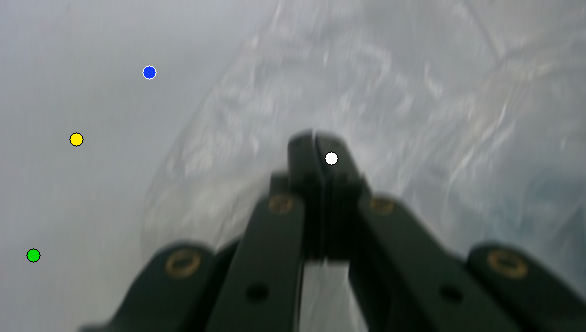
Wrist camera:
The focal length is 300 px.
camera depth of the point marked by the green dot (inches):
3.2
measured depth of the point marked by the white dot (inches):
3.6
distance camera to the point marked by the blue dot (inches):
4.6
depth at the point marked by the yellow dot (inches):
3.9
